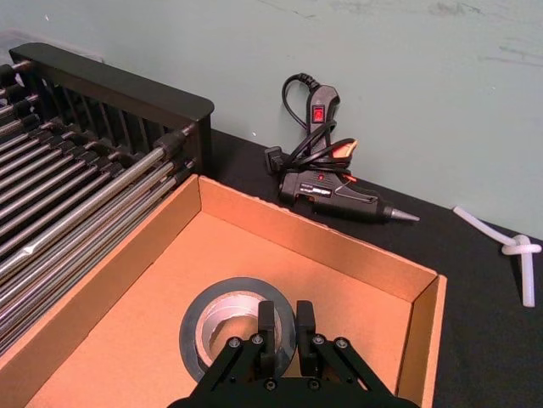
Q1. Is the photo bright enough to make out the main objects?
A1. Yes, the lighting is good enough to make out the main objects clearly.

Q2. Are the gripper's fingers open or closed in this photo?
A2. The gripper is slightly open, with a gap between its two black fingers.

Q3. Which one is closer up, the white glue stick located at 519,252 or pixel 217,50? Reply in plain English.
A3. For the white glue stick located at 519,252 versus pixel 217,50, closer to the camera is the white glue stick located at 519,252.

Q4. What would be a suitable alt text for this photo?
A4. A robot gripper over a shallow cardboard box holding a roll of tape, with a glue gun and a metal rack nearby on a black surface.

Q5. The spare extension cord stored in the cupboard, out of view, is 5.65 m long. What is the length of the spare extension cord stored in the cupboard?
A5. The spare extension cord is 5.65 m long.

Q6. How far does pixel 333,64 lie from the point of view of this shot (mm)? No need to be exact. Reply in plain English.
A6. The image puts pixel 333,64 at a depth of 282 millimetres.

